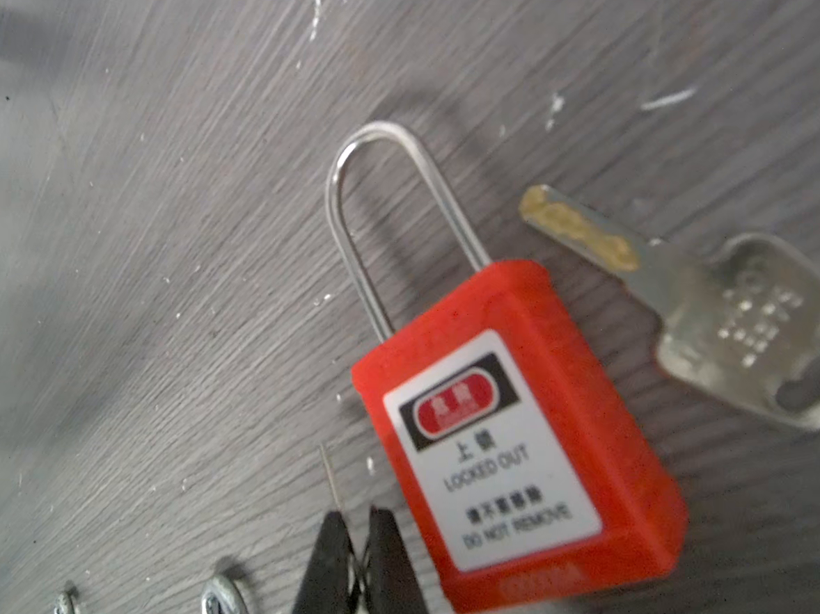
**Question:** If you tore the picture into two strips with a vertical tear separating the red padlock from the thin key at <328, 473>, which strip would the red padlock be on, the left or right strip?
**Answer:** right

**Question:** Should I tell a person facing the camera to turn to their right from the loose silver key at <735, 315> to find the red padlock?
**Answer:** yes

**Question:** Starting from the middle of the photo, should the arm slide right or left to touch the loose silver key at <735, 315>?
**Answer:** right

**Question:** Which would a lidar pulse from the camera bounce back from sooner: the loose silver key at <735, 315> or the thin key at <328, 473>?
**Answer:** the loose silver key

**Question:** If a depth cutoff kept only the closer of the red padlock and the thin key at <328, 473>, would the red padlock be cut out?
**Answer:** no

